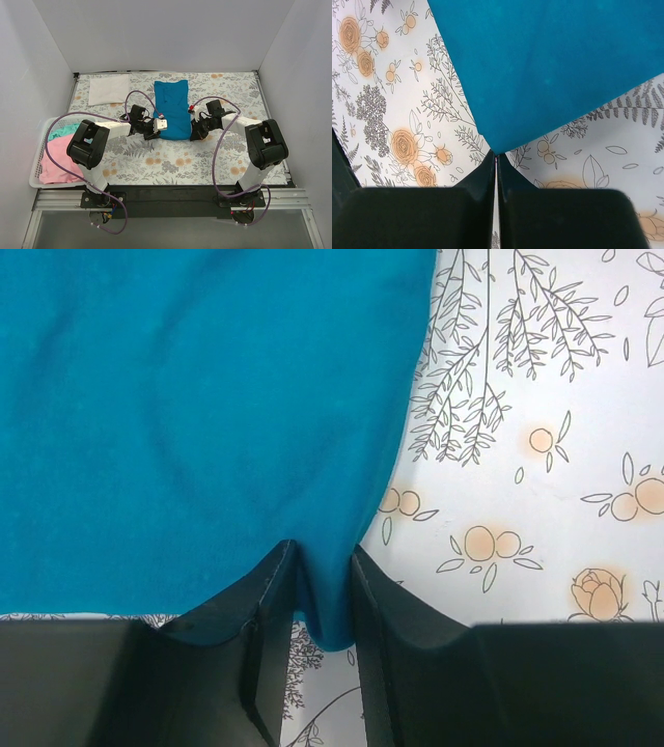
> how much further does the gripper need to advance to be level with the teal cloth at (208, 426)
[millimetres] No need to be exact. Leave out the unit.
38
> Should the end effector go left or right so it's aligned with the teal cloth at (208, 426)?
left
